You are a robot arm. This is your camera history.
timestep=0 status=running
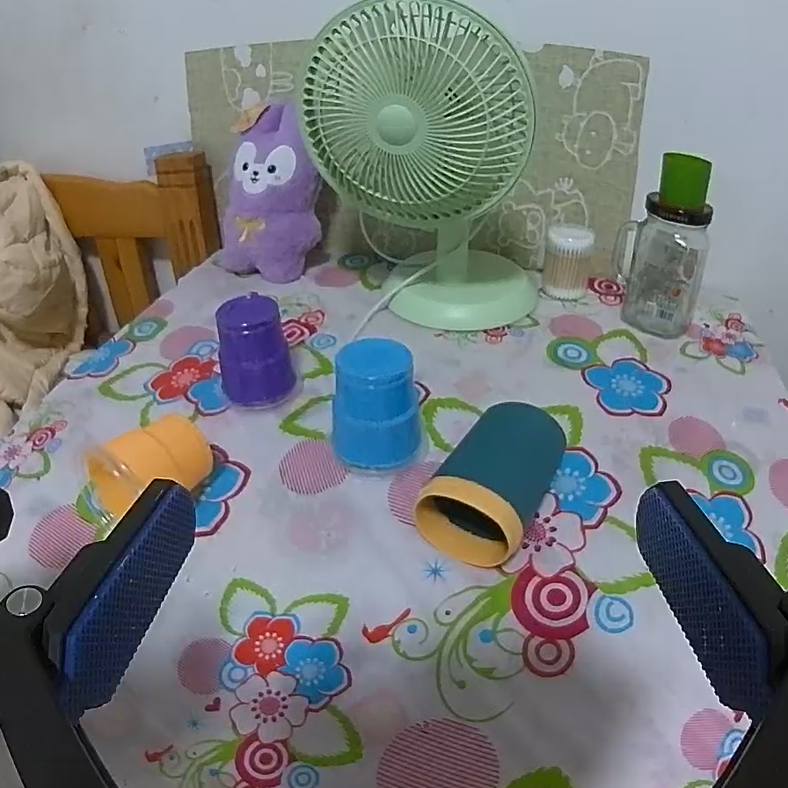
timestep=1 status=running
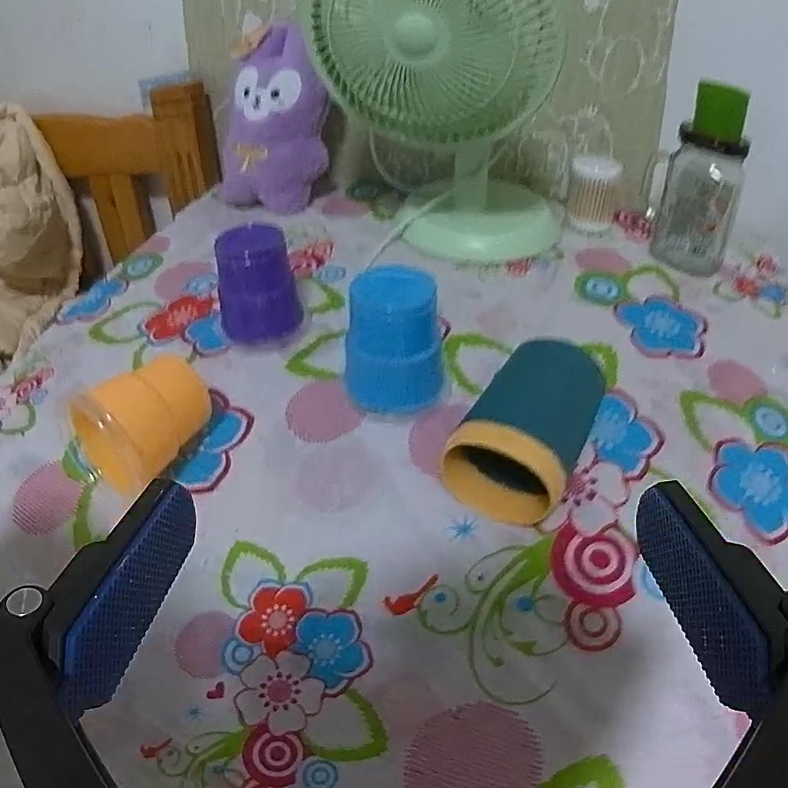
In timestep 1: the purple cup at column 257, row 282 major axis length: 91 mm
